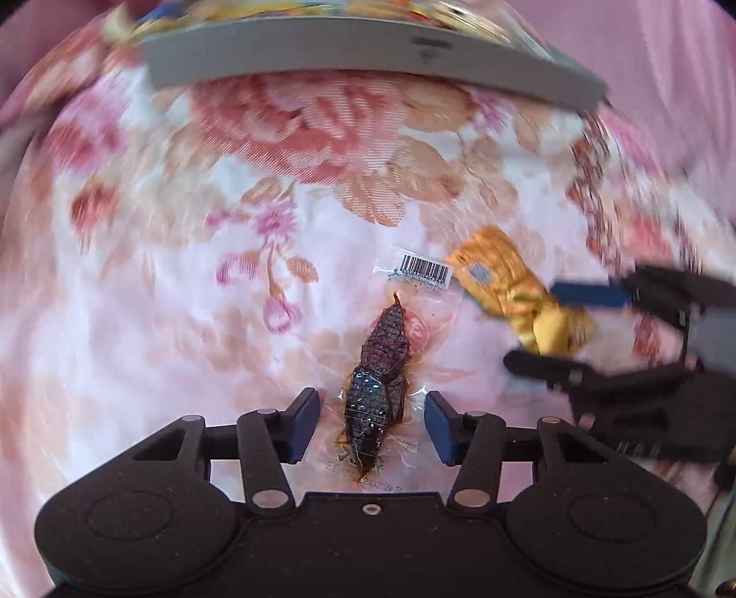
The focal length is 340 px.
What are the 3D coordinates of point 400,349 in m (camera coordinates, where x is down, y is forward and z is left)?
(0.016, 0.164, -0.014)

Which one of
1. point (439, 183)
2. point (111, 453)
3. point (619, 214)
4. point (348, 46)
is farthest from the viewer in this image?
point (619, 214)

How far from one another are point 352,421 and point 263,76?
20.9 centimetres

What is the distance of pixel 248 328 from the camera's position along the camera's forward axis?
16.6 cm

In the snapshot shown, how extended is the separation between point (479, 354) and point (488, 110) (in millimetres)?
175

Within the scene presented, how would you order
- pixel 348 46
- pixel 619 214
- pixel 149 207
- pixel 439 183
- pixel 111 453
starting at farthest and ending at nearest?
pixel 619 214 > pixel 439 183 > pixel 149 207 > pixel 348 46 > pixel 111 453

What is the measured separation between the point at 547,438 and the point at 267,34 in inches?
8.17

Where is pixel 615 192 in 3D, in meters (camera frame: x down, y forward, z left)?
(-0.124, 0.262, -0.242)

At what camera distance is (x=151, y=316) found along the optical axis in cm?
15.1

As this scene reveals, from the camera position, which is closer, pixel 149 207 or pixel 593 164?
pixel 149 207

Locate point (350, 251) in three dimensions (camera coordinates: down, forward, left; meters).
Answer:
(-0.037, 0.193, 0.012)

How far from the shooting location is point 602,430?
11.6 centimetres

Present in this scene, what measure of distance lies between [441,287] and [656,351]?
0.195 m

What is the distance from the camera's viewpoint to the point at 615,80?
1.104ft

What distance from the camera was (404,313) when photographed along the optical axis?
18.2 centimetres

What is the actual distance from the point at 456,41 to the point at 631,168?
0.234 meters

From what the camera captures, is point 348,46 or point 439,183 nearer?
point 348,46

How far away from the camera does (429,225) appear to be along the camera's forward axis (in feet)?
0.695

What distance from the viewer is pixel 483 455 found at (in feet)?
0.252

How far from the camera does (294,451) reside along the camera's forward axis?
101 millimetres

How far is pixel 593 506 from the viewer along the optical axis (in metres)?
0.050

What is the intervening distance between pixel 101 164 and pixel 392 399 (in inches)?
9.52

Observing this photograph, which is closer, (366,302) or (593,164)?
(366,302)
